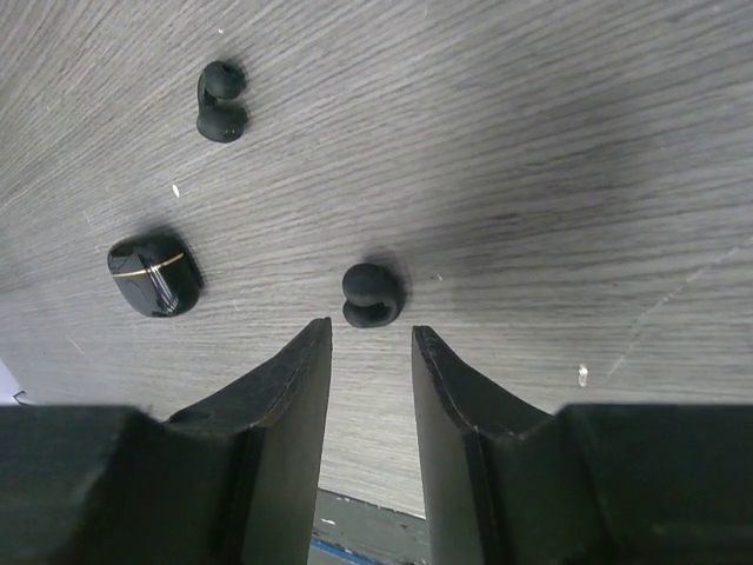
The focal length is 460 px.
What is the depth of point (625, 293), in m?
0.124
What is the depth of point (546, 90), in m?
0.111
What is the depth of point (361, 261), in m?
0.170
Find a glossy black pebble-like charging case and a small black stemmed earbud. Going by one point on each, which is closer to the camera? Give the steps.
Glossy black pebble-like charging case: pixel (153, 270), depth ≈ 21.9 cm
Small black stemmed earbud: pixel (220, 124), depth ≈ 15.9 cm
Comparison: 15.9 < 21.9
Answer: small black stemmed earbud
